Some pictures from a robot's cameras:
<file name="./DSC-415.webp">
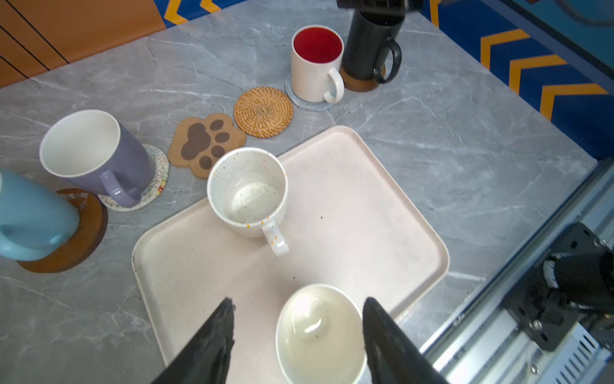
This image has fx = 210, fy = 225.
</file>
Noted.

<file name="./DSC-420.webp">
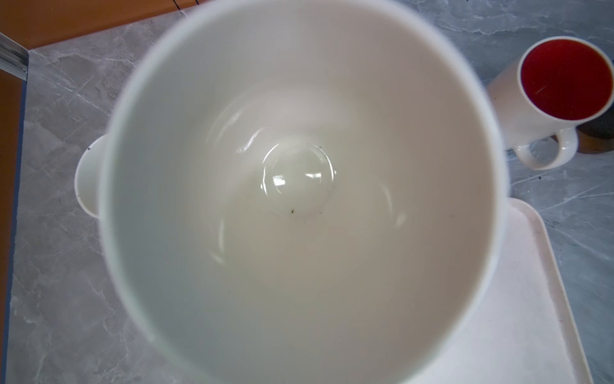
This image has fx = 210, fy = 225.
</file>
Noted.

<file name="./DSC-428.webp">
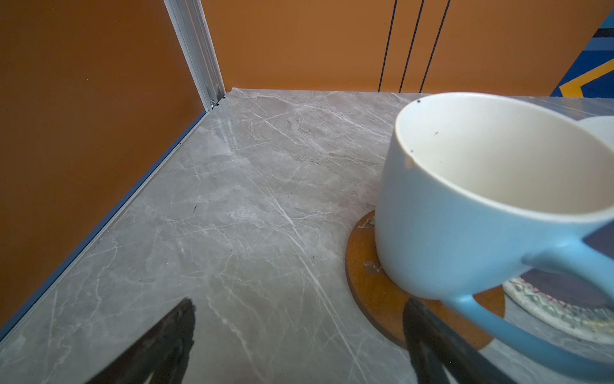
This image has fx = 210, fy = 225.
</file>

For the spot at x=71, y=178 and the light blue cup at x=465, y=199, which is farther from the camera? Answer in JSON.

{"value": "spot at x=71, y=178"}

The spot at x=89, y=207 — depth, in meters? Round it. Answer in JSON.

{"value_m": 0.26}

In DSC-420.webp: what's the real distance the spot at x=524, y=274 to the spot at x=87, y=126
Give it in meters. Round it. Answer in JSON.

{"value_m": 0.66}

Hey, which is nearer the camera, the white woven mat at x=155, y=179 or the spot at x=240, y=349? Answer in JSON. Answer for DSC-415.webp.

{"value": "spot at x=240, y=349"}

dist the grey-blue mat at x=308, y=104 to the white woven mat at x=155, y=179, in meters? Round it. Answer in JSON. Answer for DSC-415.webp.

{"value_m": 0.28}

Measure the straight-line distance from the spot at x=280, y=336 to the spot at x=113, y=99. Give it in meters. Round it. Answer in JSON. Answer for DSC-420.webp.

{"value_m": 0.47}

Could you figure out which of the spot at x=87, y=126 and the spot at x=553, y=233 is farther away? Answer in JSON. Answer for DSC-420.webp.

{"value": "spot at x=87, y=126"}

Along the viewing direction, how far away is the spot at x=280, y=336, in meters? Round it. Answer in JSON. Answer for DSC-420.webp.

{"value_m": 0.07}

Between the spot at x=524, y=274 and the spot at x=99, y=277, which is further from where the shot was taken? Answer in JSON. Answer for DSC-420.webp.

{"value": "spot at x=99, y=277"}

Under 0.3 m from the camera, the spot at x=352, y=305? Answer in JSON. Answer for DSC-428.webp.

{"value": true}

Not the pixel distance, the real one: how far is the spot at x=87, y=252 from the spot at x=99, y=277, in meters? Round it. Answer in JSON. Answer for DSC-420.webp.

{"value_m": 0.04}

